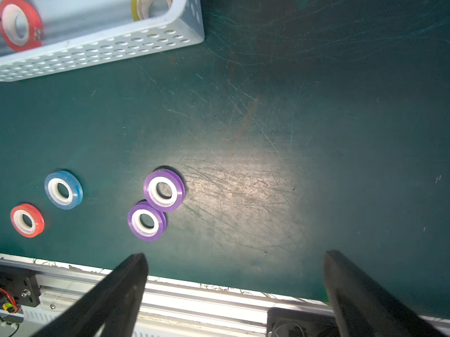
What is the depth value of the purple roll at (164, 176)? Round it.
9 inches.
Jaw opening for the purple roll at (164, 176)? Round it.
2 inches.
